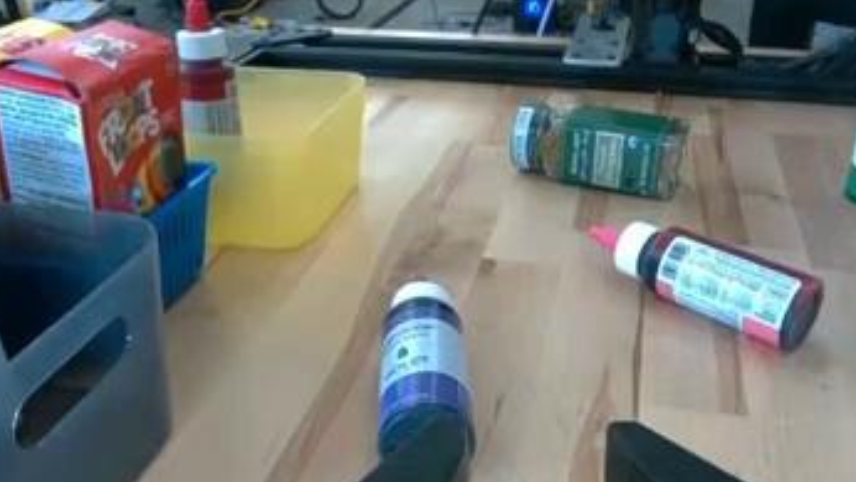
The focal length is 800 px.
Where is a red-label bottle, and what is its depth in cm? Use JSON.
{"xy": [726, 283], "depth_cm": 38.8}
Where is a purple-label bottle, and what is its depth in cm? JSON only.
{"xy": [421, 369], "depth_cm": 29.9}
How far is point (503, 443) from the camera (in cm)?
33.3
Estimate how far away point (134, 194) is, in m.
0.374
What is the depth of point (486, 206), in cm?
53.0
